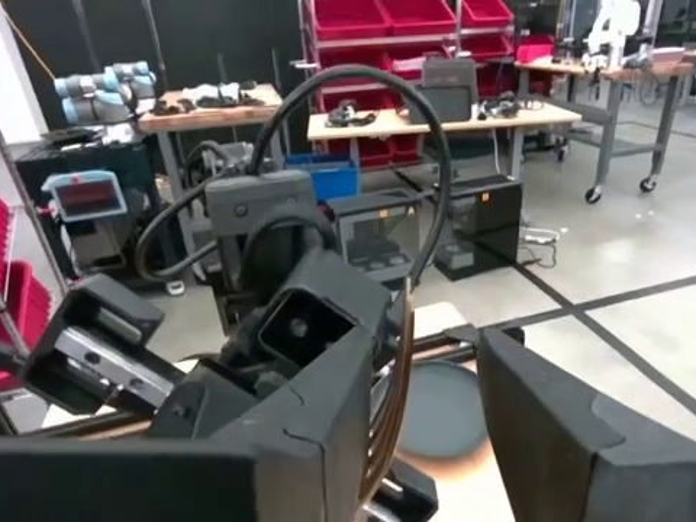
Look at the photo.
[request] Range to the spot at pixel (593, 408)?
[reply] Maybe 6.5 centimeters.
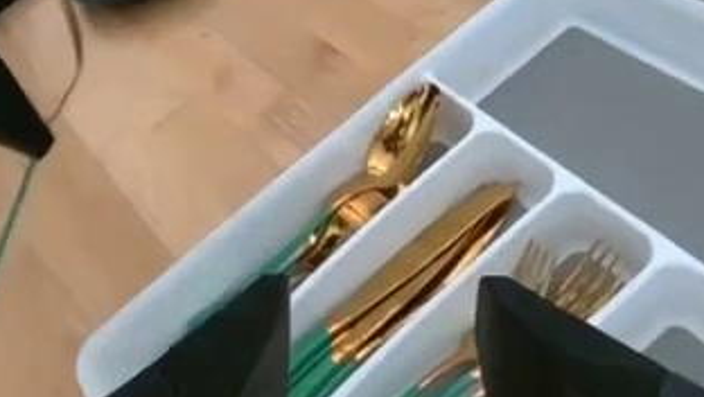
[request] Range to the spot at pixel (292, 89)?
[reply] Maybe 53.4 centimeters.
